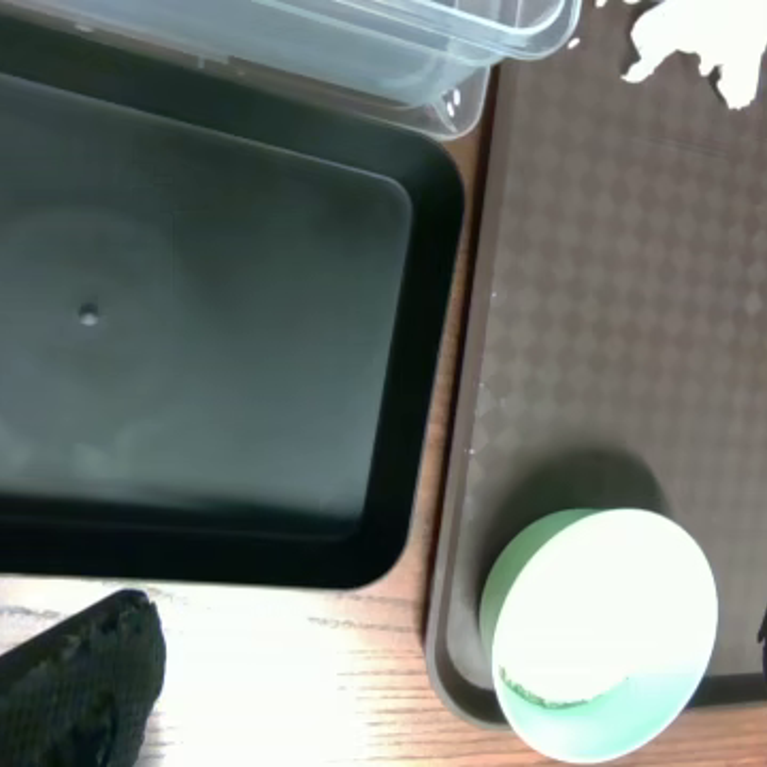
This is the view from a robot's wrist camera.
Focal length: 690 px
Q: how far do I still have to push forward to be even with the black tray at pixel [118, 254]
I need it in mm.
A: 197
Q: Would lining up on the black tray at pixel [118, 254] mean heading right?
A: no
